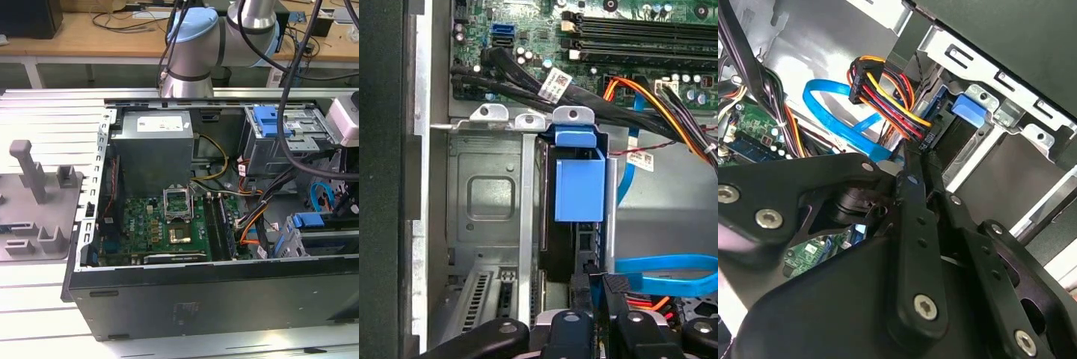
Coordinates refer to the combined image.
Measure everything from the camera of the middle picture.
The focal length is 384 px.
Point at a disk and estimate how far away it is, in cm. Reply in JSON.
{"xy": [560, 241], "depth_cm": 16.6}
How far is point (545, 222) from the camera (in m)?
0.164
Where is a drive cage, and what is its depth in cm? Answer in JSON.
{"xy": [492, 199], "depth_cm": 31.1}
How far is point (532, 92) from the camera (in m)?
0.238
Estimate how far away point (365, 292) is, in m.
0.137
